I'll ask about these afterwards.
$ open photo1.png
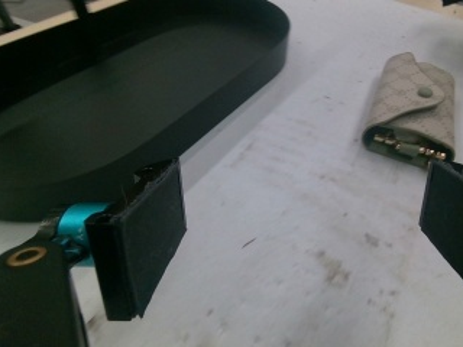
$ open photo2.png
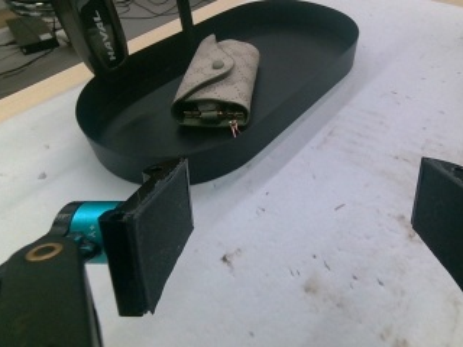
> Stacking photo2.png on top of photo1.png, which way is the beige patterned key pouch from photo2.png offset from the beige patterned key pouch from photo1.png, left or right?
left
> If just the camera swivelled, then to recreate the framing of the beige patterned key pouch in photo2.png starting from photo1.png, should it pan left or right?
right
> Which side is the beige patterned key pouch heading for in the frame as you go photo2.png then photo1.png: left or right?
right
